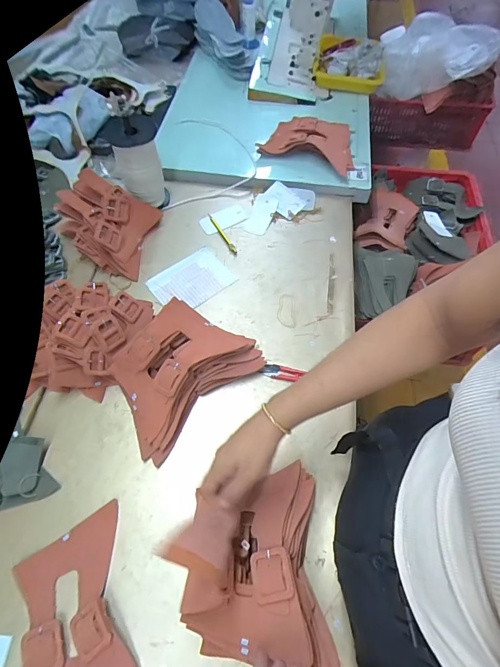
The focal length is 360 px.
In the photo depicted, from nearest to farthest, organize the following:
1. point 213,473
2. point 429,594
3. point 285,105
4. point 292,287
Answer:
point 429,594 < point 213,473 < point 292,287 < point 285,105

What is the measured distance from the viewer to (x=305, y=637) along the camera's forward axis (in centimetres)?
40.1

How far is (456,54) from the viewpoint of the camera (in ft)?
4.089

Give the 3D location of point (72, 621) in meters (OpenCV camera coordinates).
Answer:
(-0.226, 0.366, 0.459)

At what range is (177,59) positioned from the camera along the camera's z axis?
1090 mm

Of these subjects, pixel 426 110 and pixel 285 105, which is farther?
pixel 426 110

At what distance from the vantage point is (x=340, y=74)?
3.178 feet

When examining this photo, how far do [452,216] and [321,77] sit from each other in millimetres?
535

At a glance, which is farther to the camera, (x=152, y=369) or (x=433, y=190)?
(x=433, y=190)

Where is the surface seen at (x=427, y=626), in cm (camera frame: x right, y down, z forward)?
(13.5, 22.3, 27.4)

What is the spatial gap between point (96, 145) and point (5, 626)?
91.4 cm

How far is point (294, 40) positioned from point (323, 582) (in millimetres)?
1349

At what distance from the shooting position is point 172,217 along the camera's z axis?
79.7 cm

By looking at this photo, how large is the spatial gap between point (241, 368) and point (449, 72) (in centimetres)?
136.7

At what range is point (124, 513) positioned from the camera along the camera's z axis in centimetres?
52.7

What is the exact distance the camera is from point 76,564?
49.0 centimetres

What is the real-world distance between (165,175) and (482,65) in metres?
1.198

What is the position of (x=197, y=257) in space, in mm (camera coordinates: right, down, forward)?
(-108, -156, 744)

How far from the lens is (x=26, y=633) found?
1.484ft

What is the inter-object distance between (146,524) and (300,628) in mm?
244

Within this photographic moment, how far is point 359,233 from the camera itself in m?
0.936

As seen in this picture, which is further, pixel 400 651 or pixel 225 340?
pixel 225 340

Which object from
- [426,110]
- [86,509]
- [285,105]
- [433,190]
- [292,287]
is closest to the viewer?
[86,509]
